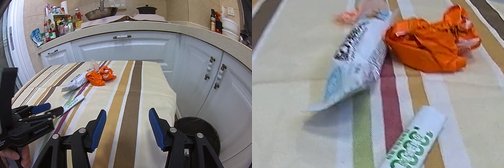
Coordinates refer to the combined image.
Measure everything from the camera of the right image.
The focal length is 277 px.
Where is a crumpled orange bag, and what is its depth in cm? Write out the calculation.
Location: (431, 42)
Endpoints: (427, 20), (442, 73)
Span in pixels = √((442 − 427)² + (73 − 20)²) = 55 px
Actual span ≈ 4.4 cm
Depth = focal length × actual span / span in pixels = 277 × 4.4 / 55 = 22.2 cm
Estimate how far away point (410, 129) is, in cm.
16.3
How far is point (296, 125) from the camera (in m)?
0.178
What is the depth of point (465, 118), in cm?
18.3
